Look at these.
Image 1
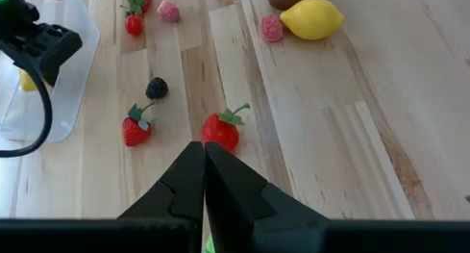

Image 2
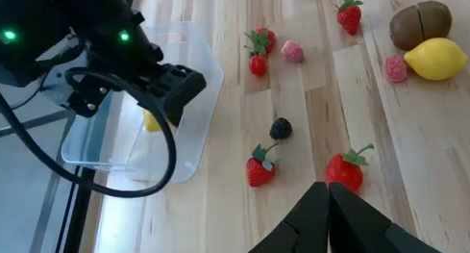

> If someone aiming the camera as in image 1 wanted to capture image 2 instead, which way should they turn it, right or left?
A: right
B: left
B: left
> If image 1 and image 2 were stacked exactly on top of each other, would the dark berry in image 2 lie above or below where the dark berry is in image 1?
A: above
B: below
B: below
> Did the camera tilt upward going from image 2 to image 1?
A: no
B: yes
A: no
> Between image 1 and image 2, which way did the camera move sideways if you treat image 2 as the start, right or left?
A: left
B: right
B: right
